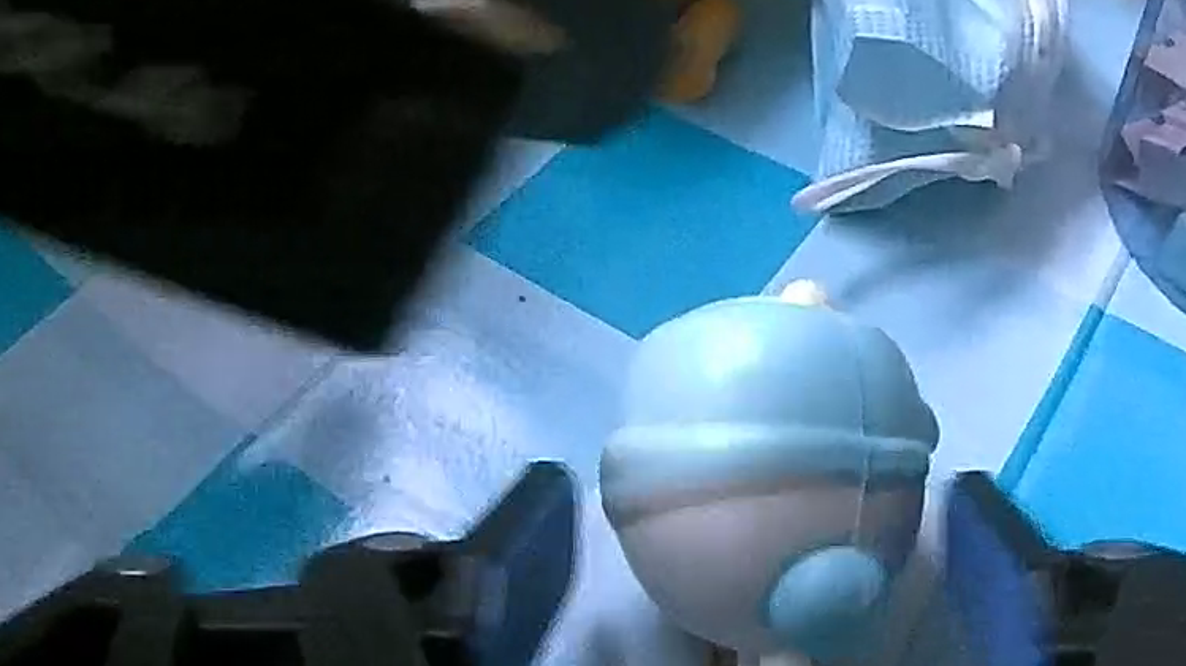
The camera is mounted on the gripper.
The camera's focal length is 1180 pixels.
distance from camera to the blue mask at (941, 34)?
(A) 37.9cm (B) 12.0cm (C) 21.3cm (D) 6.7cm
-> C
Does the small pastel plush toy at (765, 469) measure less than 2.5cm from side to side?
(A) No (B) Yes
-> A
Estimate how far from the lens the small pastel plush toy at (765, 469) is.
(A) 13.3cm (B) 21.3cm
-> A
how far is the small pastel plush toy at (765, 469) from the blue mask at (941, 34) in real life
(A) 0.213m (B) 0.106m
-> B
